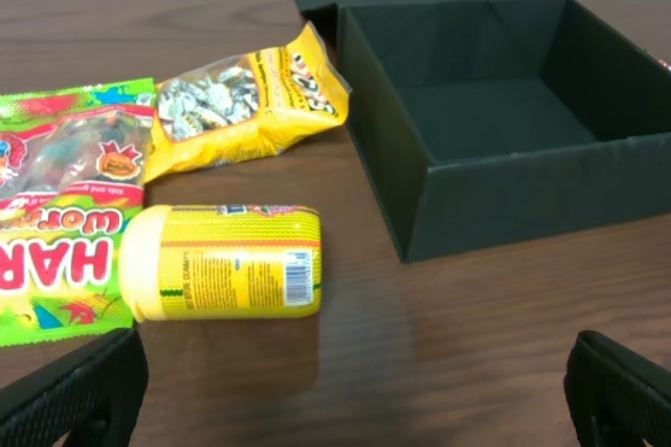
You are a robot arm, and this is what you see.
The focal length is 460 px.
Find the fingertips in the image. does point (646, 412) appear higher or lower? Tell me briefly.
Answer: In the image, point (646, 412) appears lower than the fingertips.
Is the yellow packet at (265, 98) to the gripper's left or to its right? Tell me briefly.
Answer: My answer: left.
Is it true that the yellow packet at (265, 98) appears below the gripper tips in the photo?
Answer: No.
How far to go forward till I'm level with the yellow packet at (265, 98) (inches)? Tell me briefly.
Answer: Approx. 9.8 in.
